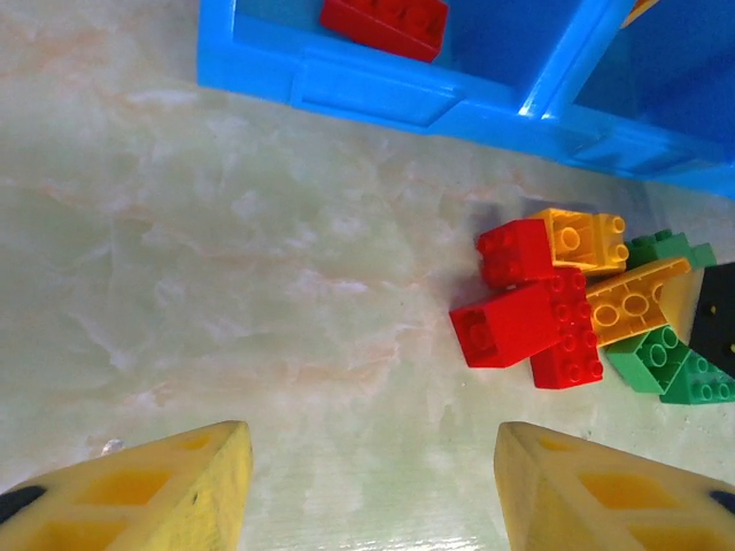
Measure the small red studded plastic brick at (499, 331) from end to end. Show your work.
True size ≈ 4.8 cm
Edge pixels: (461, 345), (551, 313)
Apparent size = √((551 − 461)² + (345 − 313)²) = 96 px
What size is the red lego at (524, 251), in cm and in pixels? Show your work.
True size ≈ 3.4 cm
Edge pixels: (483, 258), (549, 247)
Apparent size = √((549 − 483)² + (258 − 247)²) = 67 px
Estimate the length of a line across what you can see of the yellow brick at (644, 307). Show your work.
True size ≈ 3.5 cm
Edge pixels: (632, 270), (652, 329)
Apparent size = √((652 − 632)² + (329 − 270)²) = 62 px
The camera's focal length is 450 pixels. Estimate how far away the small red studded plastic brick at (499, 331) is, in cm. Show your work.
Distance = focal length × true size / apparent size = 450 × 4.8 / 96 = 22.5 cm
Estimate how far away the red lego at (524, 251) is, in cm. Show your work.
Distance = focal length × true size / apparent size = 450 × 3.4 / 67 = 22.8 cm
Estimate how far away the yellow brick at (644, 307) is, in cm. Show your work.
Distance = focal length × true size / apparent size = 450 × 3.5 / 62 = 25.4 cm
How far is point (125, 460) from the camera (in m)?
0.071
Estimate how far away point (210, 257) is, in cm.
20.3
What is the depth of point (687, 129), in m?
0.289
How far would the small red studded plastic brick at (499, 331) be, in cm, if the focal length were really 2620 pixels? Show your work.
Distance = focal length × true size / apparent size = 2620 × 4.8 / 96 = 131.0 cm
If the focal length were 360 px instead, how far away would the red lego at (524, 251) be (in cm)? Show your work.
Distance = focal length × true size / apparent size = 360 × 3.4 / 67 = 18.3 cm
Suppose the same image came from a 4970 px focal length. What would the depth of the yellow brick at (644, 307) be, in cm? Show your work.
Distance = focal length × true size / apparent size = 4970 × 3.5 / 62 = 280.6 cm
